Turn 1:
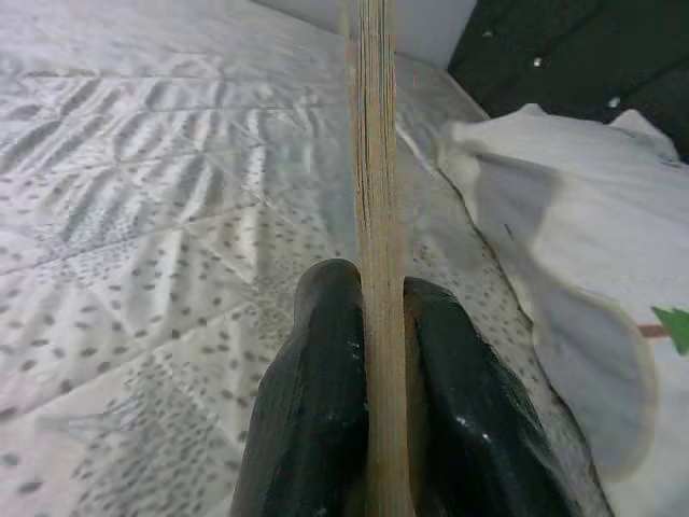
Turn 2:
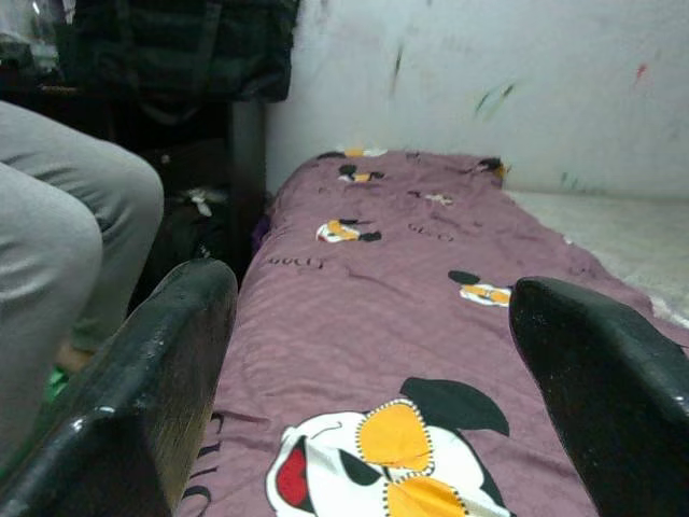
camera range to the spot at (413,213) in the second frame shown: 101.0cm
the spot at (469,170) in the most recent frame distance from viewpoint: 136.2cm
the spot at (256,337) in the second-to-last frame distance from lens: 32.3cm
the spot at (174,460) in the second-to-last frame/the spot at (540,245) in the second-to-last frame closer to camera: The spot at (174,460) in the second-to-last frame
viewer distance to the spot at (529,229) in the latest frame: 96.3cm
